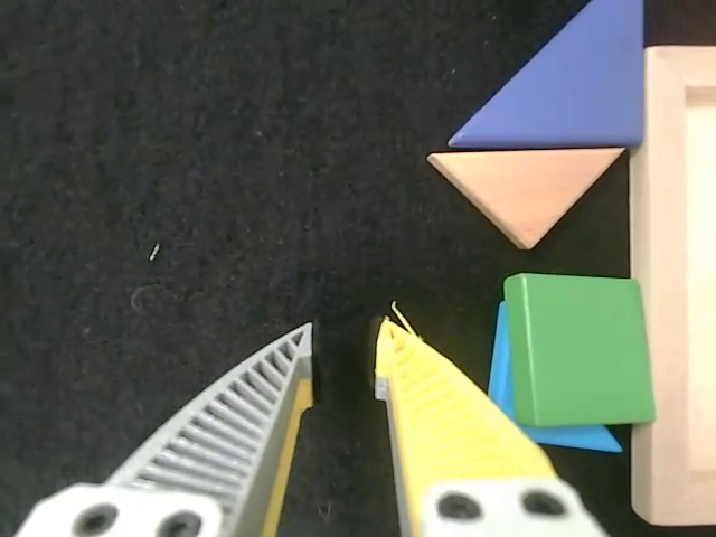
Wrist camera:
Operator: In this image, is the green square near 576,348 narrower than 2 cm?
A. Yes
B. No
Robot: B
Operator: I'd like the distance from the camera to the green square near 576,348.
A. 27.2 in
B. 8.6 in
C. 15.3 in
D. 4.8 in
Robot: D
